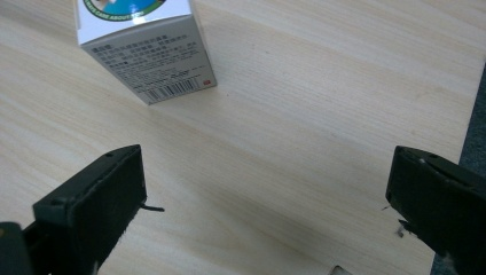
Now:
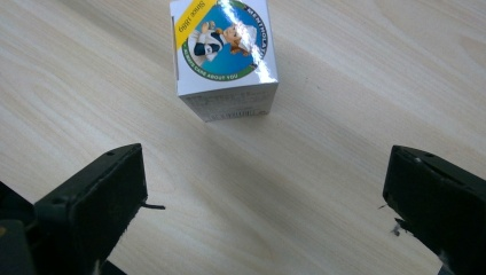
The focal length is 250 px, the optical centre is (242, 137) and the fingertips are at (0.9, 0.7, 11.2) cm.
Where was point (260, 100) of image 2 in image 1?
[190, 54]
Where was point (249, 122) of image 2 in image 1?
[197, 97]
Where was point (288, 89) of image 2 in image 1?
[234, 59]
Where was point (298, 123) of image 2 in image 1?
[250, 91]
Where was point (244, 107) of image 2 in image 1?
[178, 70]
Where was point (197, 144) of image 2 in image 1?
[142, 130]
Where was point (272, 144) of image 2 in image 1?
[224, 118]
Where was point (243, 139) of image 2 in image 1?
[192, 116]
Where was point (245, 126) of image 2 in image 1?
[193, 103]
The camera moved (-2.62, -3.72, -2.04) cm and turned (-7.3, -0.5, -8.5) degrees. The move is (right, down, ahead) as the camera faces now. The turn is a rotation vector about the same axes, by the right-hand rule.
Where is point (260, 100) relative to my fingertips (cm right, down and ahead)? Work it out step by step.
Same point in image 1: (190, 54)
Lens distortion: small
Corrected for the turn = (190, 54) rotated by (7.3, 0.5, 8.5) degrees = (205, 10)
Shift in y = 10 − 100 = -90 px
Pixels from centre = 10 − 137 = -127 px
Depth = (focal length × move down − pixels from centre × move ahead) / shift = (250 × (-3.72) − (-127) × (-2.04)) / (-90) = (-930 − 259.08) / (-90) = -1189.08 / (-90) = 13.2 cm
Right of the camera = (x − centre x) × depth / focal length = (260 − 242) × 13.2 / 250 = 1.0 cm
Down from the camera = (y − centre y) × depth / focal length = (100 − 137) × 13.2 / 250 = -2.0 cm
From the fingertips = (right, down, depth) − fingertips = (1.0, -2.0, 13.2) − (0.9, 0.7, 11.2) = (0.1, -2.7, 2.0) cm
Between the fingers? no
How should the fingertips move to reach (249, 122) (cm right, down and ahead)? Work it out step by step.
Same point in image 1: (197, 97)
Lens distortion: small
Corrected for the turn = (197, 97) rotated by (7.3, 0.5, 8.5) degrees = (207, 57)
Shift in y = 57 − 122 = -65 px
Pixels from centre = 57 − 137 = -80 px
Depth = (focal length × move down − pixels from centre × move ahead) / shift = (250 × (-3.72) − (-80) × (-2.04)) / (-65) = (-930 − 163.2) / (-65) = -1093.2 / (-65) = 16.8 cm
Right of the camera = (x − centre x) × depth / focal length = (249 − 242) × 16.8 / 250 = 0.5 cm
Down from the camera = (y − centre y) × depth / focal length = (122 − 137) × 16.8 / 250 = -1.0 cm
From the fingertips = (right, down, depth) − fingertips = (0.5, -1.0, 16.8) − (0.9, 0.7, 11.2) = (-0.4, -1.7, 5.6) cm
Between the fingers? no
